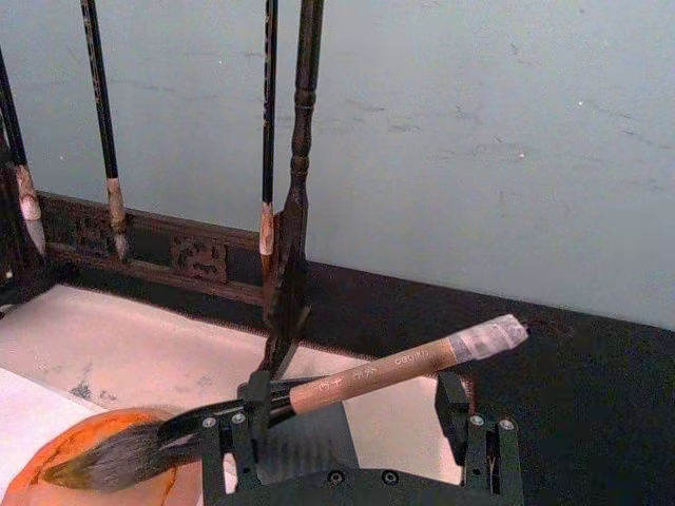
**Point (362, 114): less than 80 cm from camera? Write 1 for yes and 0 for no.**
1

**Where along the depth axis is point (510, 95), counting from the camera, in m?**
0.374 m

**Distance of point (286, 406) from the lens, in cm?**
20.1 cm

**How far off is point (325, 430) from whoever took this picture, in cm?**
22.2 cm

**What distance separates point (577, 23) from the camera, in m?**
0.338 m

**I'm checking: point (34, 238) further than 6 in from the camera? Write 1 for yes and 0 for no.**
1

